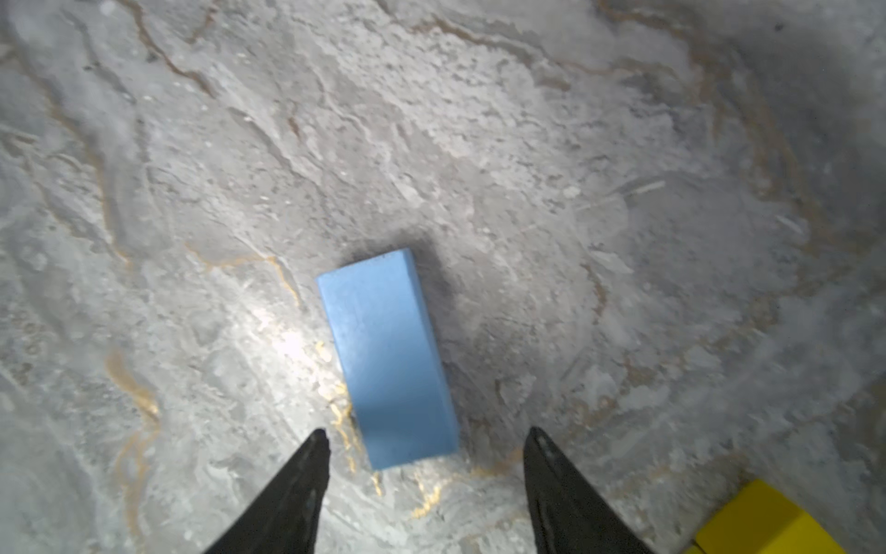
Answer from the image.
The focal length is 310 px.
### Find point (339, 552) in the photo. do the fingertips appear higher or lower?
Higher

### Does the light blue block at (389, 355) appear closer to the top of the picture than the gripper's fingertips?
Yes

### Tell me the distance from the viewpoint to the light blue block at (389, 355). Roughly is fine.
~94 millimetres

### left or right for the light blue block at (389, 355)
Left

